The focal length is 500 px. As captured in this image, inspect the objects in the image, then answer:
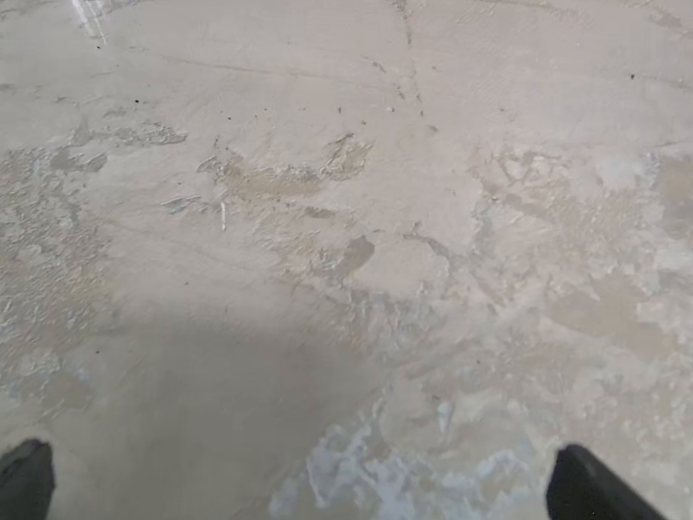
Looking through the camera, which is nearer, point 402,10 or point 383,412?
point 383,412

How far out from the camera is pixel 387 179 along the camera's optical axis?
0.683 feet

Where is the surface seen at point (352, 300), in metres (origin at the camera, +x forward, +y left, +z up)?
(0.185, -0.001, -0.012)

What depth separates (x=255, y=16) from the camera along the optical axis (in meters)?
0.254

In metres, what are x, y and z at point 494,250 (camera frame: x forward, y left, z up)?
(0.194, -0.055, 0.005)

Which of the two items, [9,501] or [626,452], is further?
[626,452]

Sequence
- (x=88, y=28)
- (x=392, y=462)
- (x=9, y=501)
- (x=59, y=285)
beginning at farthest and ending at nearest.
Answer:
(x=88, y=28) → (x=59, y=285) → (x=392, y=462) → (x=9, y=501)

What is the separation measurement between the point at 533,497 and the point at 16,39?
12.05 inches

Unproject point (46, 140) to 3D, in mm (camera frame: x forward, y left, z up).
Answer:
(217, 139, 52)

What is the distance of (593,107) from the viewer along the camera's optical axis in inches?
8.86

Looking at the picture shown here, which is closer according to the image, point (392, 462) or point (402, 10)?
point (392, 462)

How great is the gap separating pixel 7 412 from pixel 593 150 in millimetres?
238

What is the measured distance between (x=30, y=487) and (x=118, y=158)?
0.502 feet

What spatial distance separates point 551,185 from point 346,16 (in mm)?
132

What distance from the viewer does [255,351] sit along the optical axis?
0.177 meters

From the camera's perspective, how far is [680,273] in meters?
0.191

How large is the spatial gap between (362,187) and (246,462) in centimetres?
10.3

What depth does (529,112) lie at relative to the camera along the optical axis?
0.224 m

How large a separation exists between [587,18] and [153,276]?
9.39 inches

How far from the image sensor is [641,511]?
3.31 inches

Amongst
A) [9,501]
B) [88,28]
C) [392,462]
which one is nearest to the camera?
[9,501]

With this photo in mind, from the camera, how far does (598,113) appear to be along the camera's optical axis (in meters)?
0.224

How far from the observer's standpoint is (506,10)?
256 mm
